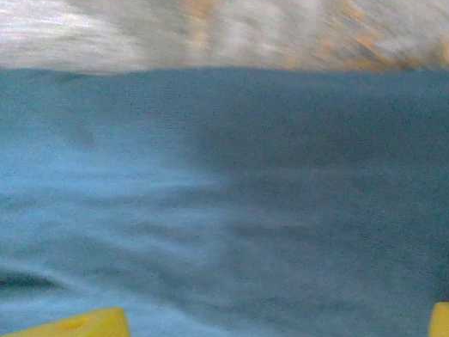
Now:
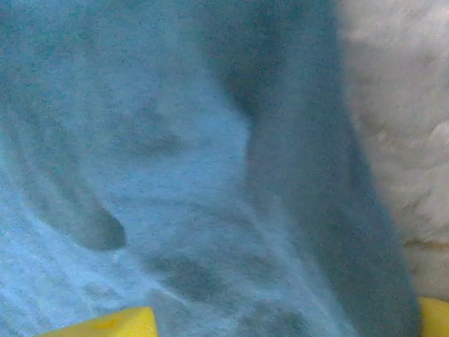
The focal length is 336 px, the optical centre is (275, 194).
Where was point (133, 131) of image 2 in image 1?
[102, 257]
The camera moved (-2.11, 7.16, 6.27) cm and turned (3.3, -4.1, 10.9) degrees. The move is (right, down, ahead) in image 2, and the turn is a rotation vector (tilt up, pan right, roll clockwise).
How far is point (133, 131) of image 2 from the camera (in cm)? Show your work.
Match in image 1: (102, 257)
Lens distortion: small
Without the rotation = (102, 257) rotated by (-3.3, 4.1, -10.9) degrees = (145, 304)
Shift in y = 304 − 131 = 173 px
Pixels from centre = 304 − 194 = 110 px
Depth = (focal length × move down − pixels from centre × move ahead) ÷ shift = (336 × 7.16 − 110 × 6.27) ÷ 173 = (2405.76 − 689.7) ÷ 173 = 1716.06 ÷ 173 = 9.9 cm
